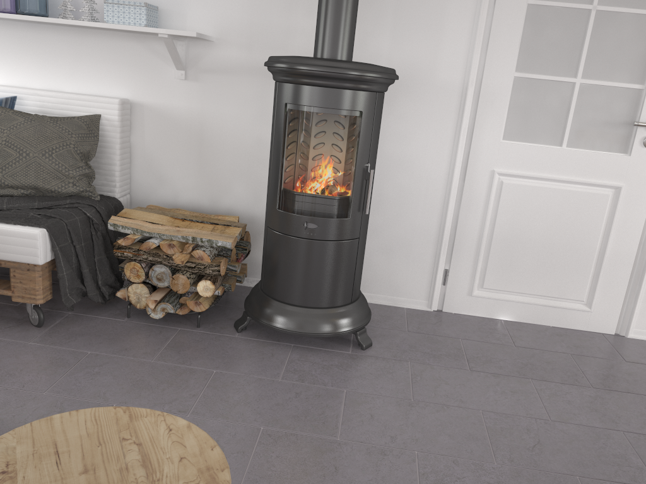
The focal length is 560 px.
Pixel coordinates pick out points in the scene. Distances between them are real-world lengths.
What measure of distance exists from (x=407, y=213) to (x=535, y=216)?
63cm

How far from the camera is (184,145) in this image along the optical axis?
2859 mm

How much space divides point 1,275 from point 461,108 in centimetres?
242

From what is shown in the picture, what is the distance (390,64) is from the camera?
104 inches

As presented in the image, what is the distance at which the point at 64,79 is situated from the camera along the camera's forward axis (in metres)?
2.84

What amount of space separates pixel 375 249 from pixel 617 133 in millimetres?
1272

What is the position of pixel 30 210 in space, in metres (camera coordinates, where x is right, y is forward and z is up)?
(-1.24, 2.37, 0.13)

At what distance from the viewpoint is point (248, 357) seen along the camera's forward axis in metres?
2.27

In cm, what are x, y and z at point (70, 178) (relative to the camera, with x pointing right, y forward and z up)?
(-113, 252, 29)

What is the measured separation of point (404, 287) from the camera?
2.93m

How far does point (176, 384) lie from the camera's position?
203cm

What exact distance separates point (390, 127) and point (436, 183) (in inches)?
14.2

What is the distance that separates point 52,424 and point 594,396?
6.66 feet

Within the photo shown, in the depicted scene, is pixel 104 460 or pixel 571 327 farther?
pixel 571 327

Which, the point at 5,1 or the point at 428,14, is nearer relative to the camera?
the point at 428,14

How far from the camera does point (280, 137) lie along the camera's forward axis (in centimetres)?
226

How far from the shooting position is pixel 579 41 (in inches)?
100

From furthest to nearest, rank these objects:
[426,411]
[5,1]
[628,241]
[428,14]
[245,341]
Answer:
[5,1] → [628,241] → [428,14] → [245,341] → [426,411]

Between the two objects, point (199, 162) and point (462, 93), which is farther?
point (199, 162)

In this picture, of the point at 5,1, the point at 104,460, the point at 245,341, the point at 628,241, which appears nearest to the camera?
the point at 104,460

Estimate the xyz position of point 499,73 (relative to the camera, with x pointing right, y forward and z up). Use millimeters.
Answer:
(823, 2602, 785)

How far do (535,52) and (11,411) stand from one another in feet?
8.38

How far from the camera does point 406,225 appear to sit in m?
2.84
